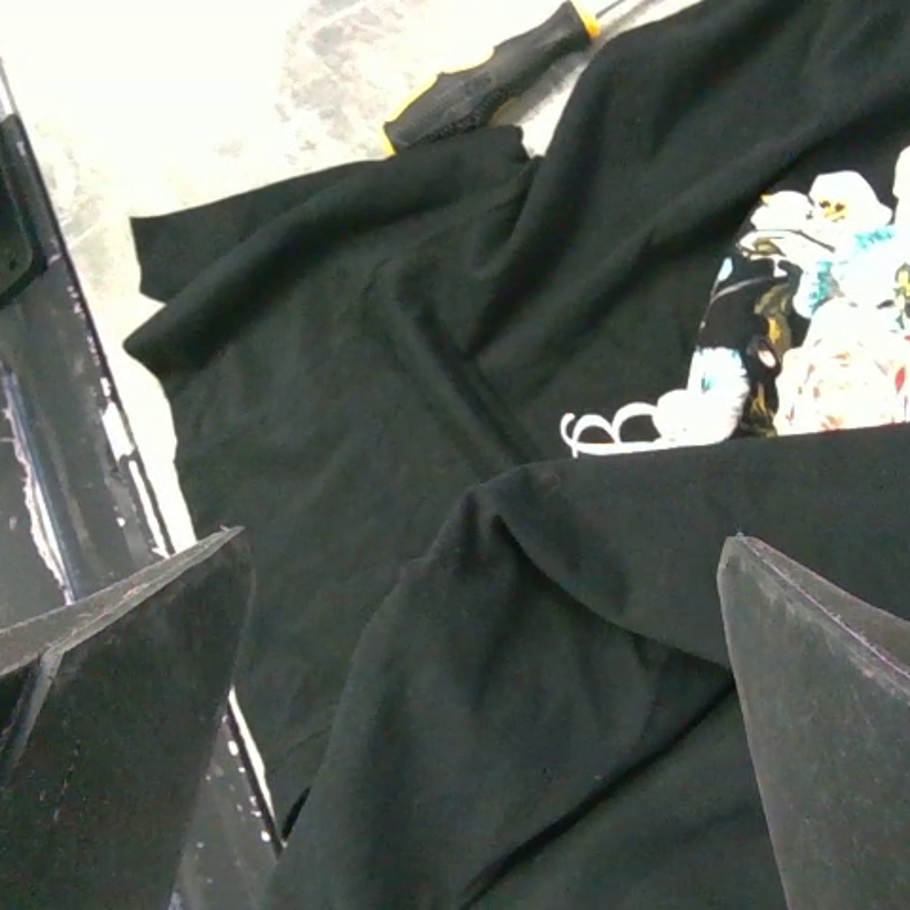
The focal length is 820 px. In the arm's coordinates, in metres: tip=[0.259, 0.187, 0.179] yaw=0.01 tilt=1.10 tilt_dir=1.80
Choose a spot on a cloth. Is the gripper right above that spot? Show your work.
Cloth: pixel (440, 298)
Where the gripper would land: (634, 573)
Offset right in the image ≈ -0.093 m
Offset up in the image ≈ 0.116 m
Image right, in the arm's axes = (cos(yaw), sin(yaw)) = (cos(0.01), sin(0.01)) = (1.000, 0.010)
Image up, in the arm's axes = (-sin(yaw), cos(yaw)) = (-0.010, 1.000)
Move = offset right × image right + offset up × image up = -0.093 × (1.000, 0.010) + 0.116 × (-0.010, 1.000) = (-0.094, 0.115) m
Target = tip + move = (0.259, 0.187) + (-0.094, 0.115) = (0.165, 0.302) m
Length of the move = √((-0.094)² + 0.115²) = 0.149 m
Lined up (within 0.02 m)? 0.149 ≥ 0.02, so no
